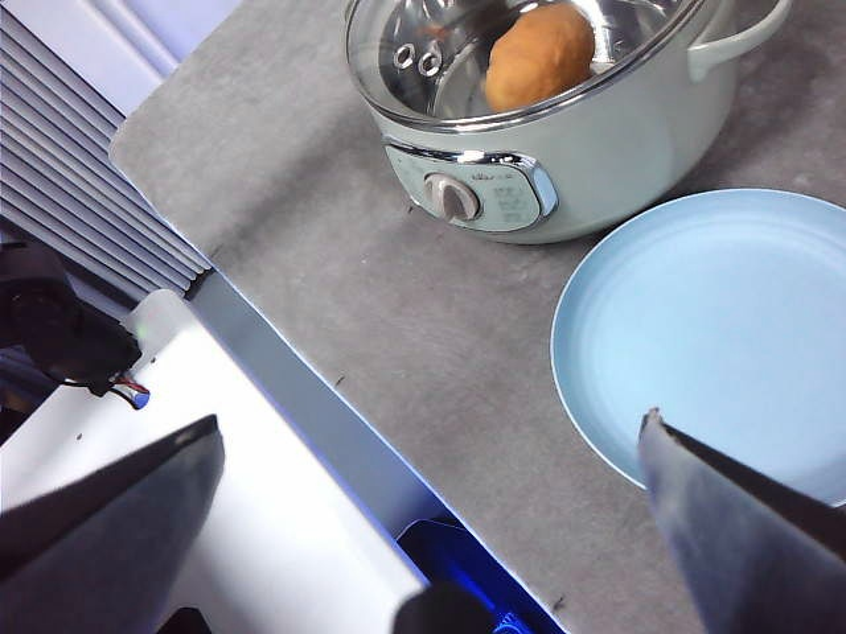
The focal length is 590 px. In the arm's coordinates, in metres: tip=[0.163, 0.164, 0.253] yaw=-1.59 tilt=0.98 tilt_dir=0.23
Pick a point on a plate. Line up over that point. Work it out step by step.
Plate: pixel (721, 337)
Where the gripper would land: (580, 586)
Error right in the image: about 0.101 m
Error up in the image: about 0.131 m
Image right, in the arm's axes = (cos(yaw), sin(yaw)) = (cos(-1.59), sin(-1.59)) = (-0.019, -1.000)
Image up, in the arm's axes = (-sin(yaw), cos(yaw)) = (1.000, -0.019)
Move = error right * image right + error up * image up = 0.101 * (-0.019, -1.000) + 0.131 * (1.000, -0.019) = (0.129, -0.103) m
Goal = tip + move = (0.163, 0.164) + (0.129, -0.103) = (0.292, 0.061) m
Length of the move = sqrt(0.129^2 + (-0.103)^2) = 0.165 m
Lined up already (within 0.02 m)? 0.165 >= 0.02, so no
